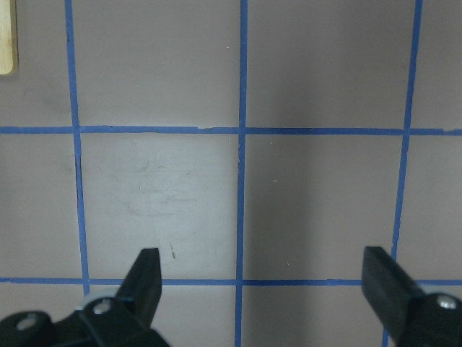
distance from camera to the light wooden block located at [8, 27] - 454 millimeters
